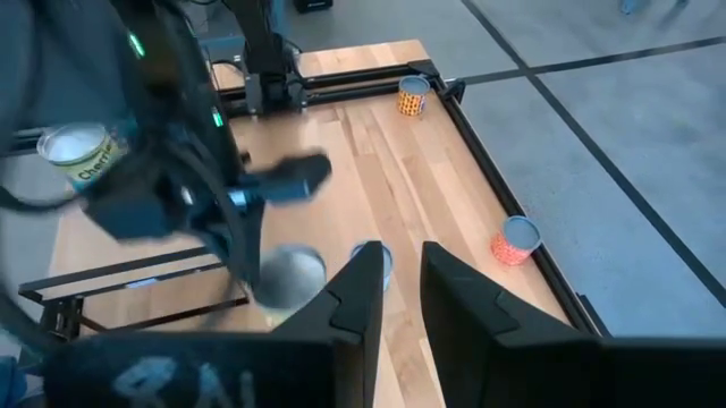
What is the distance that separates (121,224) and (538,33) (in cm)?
306.2

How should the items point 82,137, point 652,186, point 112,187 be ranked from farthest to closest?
point 652,186, point 82,137, point 112,187

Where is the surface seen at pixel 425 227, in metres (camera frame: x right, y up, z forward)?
(0.115, -0.046, 0.657)

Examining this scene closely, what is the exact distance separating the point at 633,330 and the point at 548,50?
1913mm

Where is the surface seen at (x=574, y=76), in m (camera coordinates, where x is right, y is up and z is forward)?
(1.383, 0.813, 2.367)

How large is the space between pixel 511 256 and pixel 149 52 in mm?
568

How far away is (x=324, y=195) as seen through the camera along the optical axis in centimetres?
68.6

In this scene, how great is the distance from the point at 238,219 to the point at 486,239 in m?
0.490

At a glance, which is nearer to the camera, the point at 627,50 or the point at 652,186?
the point at 652,186

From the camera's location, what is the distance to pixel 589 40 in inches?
103.41

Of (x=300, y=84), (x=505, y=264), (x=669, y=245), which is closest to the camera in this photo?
(x=505, y=264)

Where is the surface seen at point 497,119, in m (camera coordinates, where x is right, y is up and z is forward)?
(0.772, 0.467, 2.085)

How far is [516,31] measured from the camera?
8.668 feet

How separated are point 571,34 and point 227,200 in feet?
10.332

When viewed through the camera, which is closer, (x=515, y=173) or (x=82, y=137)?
(x=82, y=137)

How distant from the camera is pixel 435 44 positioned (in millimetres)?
2493

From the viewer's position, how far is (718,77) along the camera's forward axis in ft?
8.005

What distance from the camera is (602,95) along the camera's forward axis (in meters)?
2.268

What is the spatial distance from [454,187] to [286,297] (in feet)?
1.582

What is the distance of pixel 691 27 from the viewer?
2.810m

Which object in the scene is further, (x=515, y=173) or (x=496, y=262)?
(x=515, y=173)

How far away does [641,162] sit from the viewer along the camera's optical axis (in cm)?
195.5

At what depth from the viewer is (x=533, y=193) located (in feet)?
5.881
